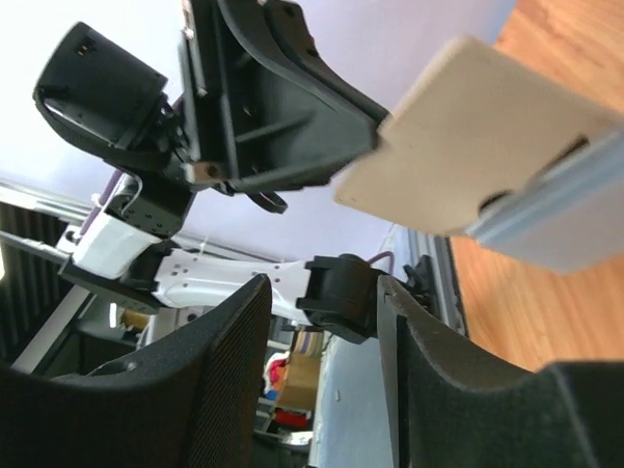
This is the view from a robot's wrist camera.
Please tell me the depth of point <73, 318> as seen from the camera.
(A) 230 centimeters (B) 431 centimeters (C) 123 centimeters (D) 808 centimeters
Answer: B
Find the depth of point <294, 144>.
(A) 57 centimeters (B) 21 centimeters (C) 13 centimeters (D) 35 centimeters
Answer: B
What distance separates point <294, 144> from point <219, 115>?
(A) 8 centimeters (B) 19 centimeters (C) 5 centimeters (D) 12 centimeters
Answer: C
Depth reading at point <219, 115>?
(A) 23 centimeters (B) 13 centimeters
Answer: A
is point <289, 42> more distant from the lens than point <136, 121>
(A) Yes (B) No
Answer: B
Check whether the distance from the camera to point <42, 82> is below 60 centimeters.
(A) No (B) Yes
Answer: B
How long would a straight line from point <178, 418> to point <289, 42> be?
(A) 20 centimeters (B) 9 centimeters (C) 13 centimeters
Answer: A
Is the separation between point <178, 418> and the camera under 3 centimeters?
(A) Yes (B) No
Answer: B
